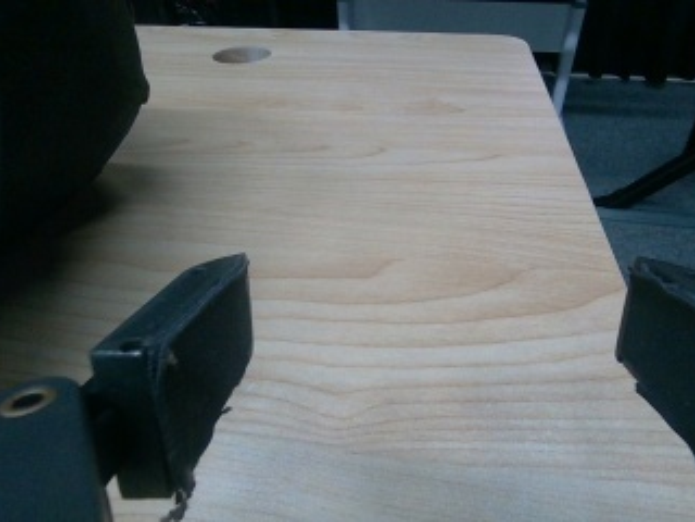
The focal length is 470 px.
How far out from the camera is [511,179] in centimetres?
24.0

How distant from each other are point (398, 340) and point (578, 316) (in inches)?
2.65

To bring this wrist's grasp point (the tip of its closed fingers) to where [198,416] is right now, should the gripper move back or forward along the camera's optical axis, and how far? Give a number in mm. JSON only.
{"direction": "back", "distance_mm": 36}

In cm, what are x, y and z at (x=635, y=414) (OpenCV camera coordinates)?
(8.6, 4.6, 13.4)

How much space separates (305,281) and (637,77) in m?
2.258

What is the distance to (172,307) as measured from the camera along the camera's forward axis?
0.245 ft

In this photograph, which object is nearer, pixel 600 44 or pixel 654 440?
pixel 654 440

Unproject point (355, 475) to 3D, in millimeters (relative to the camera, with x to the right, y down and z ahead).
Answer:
(2, 58, 127)

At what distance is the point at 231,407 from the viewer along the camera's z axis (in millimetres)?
146

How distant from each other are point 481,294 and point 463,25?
162.9 centimetres

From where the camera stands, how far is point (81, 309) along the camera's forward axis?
0.183m

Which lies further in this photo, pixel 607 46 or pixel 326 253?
pixel 607 46

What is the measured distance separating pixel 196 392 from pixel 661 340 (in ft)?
0.255

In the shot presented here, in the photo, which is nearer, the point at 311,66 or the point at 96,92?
the point at 96,92

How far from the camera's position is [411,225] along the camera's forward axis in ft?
0.703

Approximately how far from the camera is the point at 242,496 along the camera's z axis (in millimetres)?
126

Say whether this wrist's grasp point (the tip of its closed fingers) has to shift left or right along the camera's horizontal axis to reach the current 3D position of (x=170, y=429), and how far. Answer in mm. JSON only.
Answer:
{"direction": "left", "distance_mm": 43}

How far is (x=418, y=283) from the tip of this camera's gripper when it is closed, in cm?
7.3

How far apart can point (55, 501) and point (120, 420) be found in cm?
1.9

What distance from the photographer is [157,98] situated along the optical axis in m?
0.347

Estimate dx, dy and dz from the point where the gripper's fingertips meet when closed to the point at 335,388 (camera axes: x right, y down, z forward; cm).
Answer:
(-2.2, 3.4, 3.8)

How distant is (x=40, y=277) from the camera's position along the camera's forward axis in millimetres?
199

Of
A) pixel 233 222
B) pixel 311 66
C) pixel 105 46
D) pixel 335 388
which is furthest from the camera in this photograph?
pixel 311 66

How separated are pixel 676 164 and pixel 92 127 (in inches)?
51.81

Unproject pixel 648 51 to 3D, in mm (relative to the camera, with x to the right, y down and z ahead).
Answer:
(1233, -861, 1822)

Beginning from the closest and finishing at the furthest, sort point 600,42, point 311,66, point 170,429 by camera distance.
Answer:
point 170,429
point 311,66
point 600,42

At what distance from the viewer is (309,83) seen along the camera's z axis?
0.359 metres
